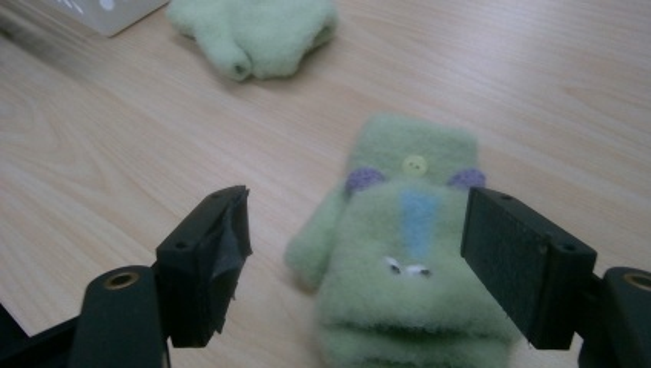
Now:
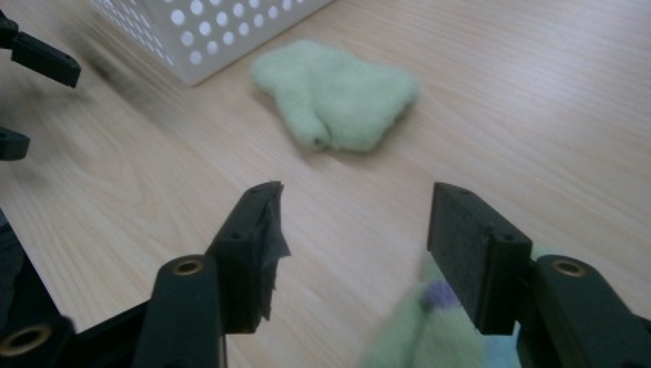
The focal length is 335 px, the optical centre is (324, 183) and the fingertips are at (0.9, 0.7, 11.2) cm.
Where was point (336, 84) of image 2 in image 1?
[254, 12]
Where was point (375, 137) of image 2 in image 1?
[295, 56]
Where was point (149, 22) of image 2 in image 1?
out of view
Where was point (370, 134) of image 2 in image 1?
[290, 53]
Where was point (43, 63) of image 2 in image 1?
out of view
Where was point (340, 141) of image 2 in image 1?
[261, 66]
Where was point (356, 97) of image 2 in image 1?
[274, 22]
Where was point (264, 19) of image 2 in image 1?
out of view
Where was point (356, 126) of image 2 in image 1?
[276, 48]
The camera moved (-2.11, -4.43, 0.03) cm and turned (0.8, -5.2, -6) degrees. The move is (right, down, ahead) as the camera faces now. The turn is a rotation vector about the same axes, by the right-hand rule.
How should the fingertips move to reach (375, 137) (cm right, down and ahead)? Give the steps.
Match in image 1: (295, 56)
Lens distortion: small
Without the rotation = (295, 56) rotated by (-0.8, 5.2, 6) degrees = (339, 61)
Shift in y = 61 - 137 = -76 px
Pixels from centre = 61 - 183 = -122 px
Depth = (focal length * move down - pixels from centre * move ahead) / shift = (335 * (-4.43) - (-122) * 0.03) / (-76) = (-1484.05 - (-3.66)) / (-76) = -1480.39 / (-76) = 19.5 cm
Right of the camera = (x - centre x) * depth / focal length = (375 - 324) * 19.5 / 335 = 3.0 cm
Down from the camera = (y - centre y) * depth / focal length = (137 - 183) * 19.5 / 335 = -2.7 cm
Offset = (right, down, depth) - fingertips = (3.0, -2.7, 19.5) - (0.9, 0.7, 11.2) = (2.1, -3.4, 8.3) cm
Would the fingertips close on that exact spot? no
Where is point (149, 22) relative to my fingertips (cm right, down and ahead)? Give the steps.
Match in image 1: out of view, so can't triangulate
Depth ~ 21.5 cm
Right of the camera ~ -11.4 cm
Down from the camera ~ -10.5 cm
Offset = (right, down, depth) - fingertips = (-11.4, -10.5, 21.5) - (0.9, 0.7, 11.2) = (-12.3, -11.2, 10.3) cm
Would the fingertips close on that exact spot? no
